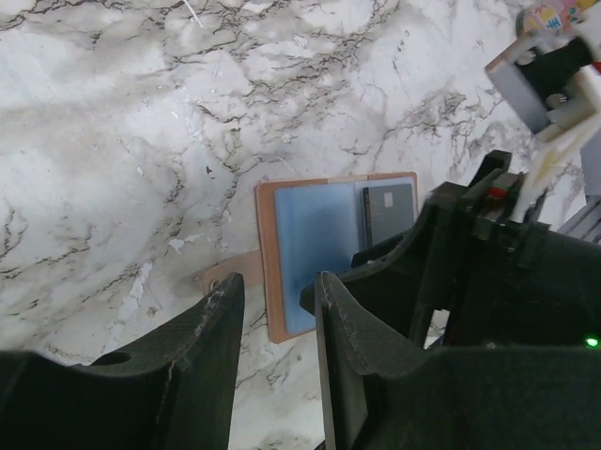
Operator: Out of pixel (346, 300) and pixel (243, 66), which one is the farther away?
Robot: Pixel (243, 66).
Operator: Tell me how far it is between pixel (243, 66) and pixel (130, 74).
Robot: Around 6.9 cm.
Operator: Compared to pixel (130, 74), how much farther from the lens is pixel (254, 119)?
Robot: Around 4.6 cm.
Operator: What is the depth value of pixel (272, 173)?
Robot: Around 26.4 cm.
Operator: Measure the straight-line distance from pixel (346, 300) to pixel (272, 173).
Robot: Around 16.5 cm.
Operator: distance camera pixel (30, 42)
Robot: Around 18.3 cm.
